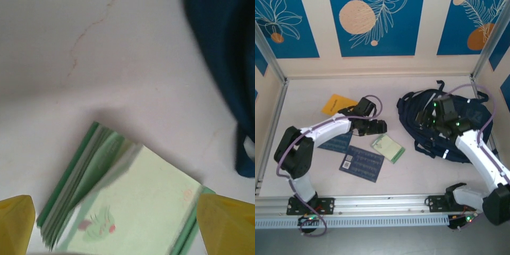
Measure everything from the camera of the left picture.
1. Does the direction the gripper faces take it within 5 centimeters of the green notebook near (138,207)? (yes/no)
No.
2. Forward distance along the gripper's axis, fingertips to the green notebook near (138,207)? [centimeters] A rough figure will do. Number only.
6
